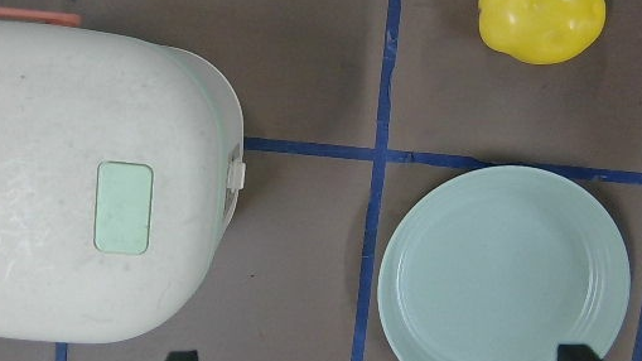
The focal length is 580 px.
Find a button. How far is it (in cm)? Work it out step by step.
Location: (124, 182)
Edge pixels: (121, 252), (126, 163)
Apparent span = sqrt((126 - 121)^2 + (252 - 163)^2) = 89 px
Actual span: about 4.4 cm
Depth = focal length * actual span / apparent span = 580 * 4.4 / 89 = 28.7 cm
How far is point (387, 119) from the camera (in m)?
0.46
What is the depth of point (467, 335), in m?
0.48
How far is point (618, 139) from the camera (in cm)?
46.7
